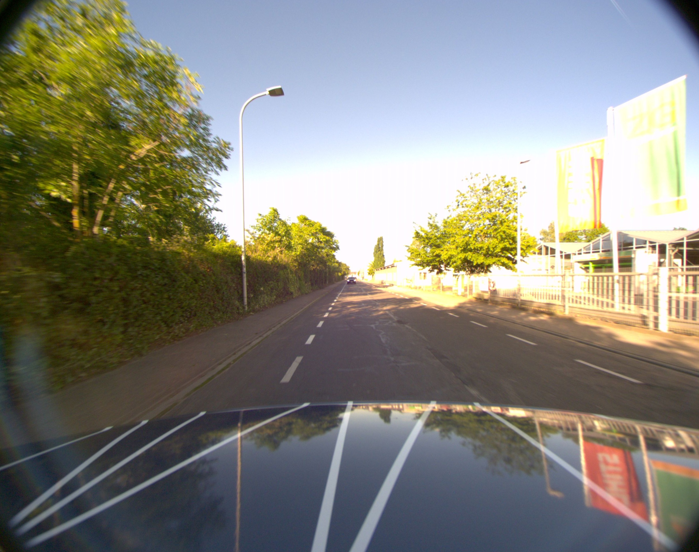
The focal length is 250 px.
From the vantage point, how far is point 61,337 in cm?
363

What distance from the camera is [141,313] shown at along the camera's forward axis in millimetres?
5058

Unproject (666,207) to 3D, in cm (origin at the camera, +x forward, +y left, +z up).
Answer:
(683, -878, 199)

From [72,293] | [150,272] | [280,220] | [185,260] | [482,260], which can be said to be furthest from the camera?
[482,260]

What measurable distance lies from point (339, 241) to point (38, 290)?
1018 inches

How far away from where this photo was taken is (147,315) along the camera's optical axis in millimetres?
5217

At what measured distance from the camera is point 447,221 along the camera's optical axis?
65.5 feet

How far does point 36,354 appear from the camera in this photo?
13.2ft

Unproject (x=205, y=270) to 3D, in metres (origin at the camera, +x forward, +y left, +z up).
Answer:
(7.68, 4.54, 0.27)

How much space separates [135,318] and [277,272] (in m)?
9.50

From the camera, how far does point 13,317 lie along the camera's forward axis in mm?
3175

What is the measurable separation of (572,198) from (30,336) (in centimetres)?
1524

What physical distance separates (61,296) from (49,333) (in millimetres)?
542

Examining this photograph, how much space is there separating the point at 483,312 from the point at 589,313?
3.22 metres

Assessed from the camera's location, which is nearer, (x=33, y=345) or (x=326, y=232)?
(x=33, y=345)

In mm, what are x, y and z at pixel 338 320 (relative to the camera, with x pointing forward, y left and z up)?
(9407, 474, -1577)

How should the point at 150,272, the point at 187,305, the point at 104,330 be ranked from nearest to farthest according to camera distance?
the point at 104,330, the point at 150,272, the point at 187,305

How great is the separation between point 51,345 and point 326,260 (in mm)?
27116

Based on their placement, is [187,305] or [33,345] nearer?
[33,345]

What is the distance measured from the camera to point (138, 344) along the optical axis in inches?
194

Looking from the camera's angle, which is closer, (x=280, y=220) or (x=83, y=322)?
(x=83, y=322)

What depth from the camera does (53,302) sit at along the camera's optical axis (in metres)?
3.58

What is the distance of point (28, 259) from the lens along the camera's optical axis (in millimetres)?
3962
